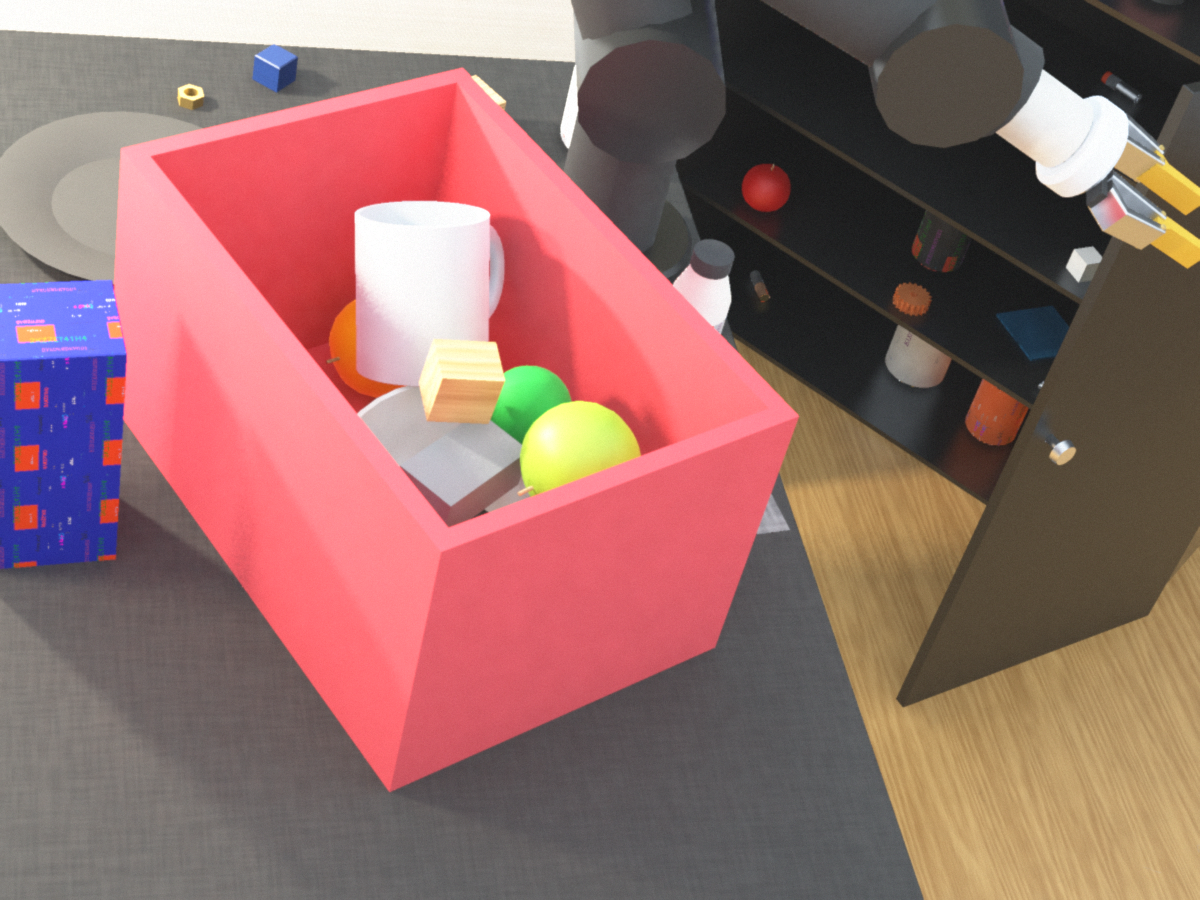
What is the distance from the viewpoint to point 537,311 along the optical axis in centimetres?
146.3

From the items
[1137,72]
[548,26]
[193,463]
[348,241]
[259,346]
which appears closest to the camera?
[259,346]

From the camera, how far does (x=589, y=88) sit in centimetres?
152.1

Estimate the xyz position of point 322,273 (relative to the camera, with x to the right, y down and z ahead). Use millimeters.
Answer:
(-199, -126, 1511)

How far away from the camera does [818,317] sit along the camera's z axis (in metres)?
2.89

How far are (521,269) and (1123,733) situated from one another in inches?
50.53

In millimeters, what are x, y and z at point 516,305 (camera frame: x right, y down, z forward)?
(-59, -102, 1484)

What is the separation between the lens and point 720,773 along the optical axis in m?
1.36

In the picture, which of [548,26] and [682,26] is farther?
[548,26]

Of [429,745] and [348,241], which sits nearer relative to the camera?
[429,745]

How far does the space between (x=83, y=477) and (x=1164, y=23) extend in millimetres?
1400

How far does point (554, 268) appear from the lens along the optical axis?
1430 millimetres

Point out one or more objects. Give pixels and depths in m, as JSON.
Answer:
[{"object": "mug", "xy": [421, 283], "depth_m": 1.368}]

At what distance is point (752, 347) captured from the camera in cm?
282.1

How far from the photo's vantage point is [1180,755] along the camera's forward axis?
96.66 inches

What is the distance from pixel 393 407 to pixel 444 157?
0.21 metres

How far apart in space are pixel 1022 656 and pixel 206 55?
48.49 inches

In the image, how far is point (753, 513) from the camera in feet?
4.37
